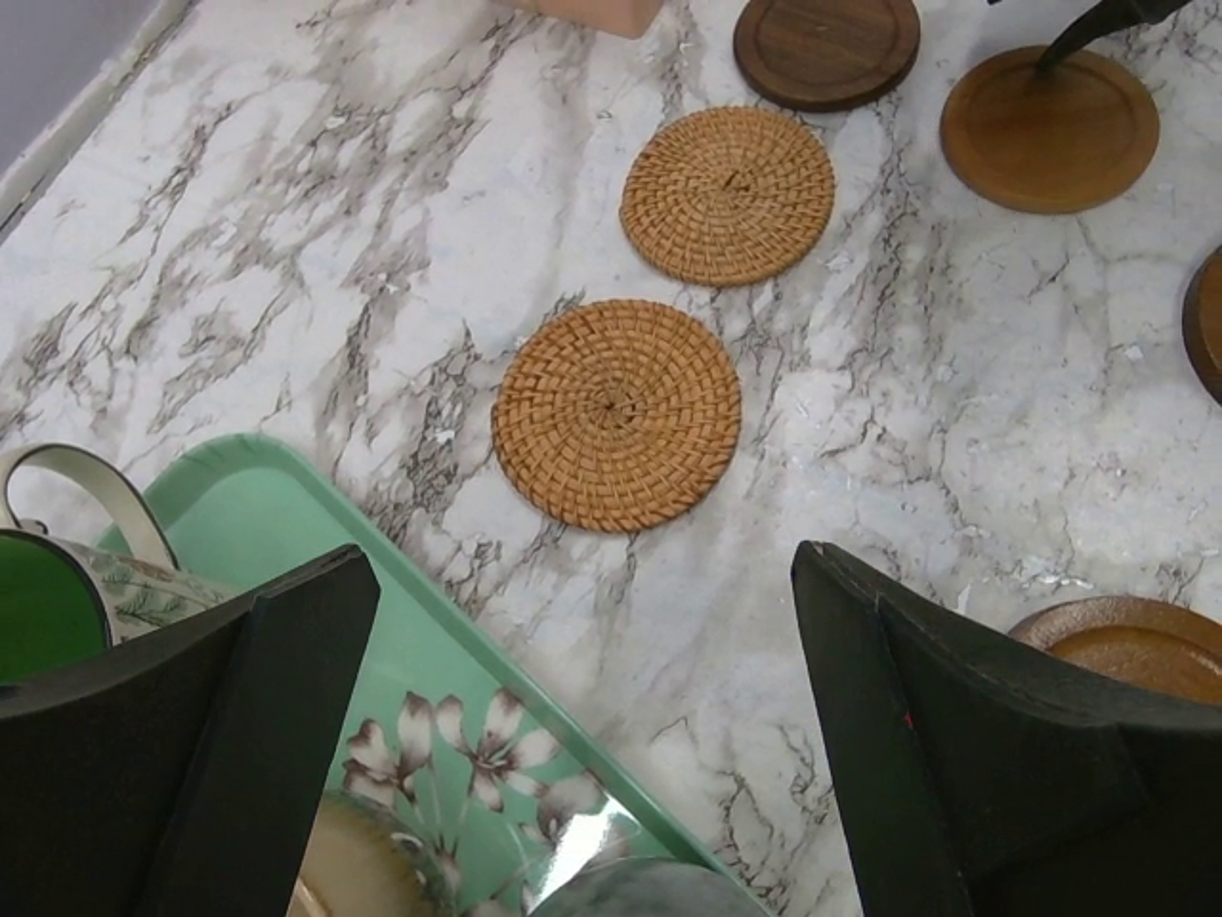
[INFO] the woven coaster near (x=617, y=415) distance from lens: 32.0 cm.
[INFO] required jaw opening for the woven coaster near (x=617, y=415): 10.5 cm.
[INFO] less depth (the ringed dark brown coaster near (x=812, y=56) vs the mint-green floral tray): The mint-green floral tray.
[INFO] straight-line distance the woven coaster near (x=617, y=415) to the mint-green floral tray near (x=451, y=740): 14.6 cm.
